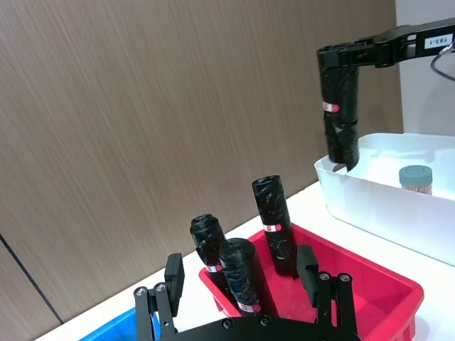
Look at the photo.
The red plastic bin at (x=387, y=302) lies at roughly 34.4 cm from the camera.
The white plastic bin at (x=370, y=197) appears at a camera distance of 45.8 cm.
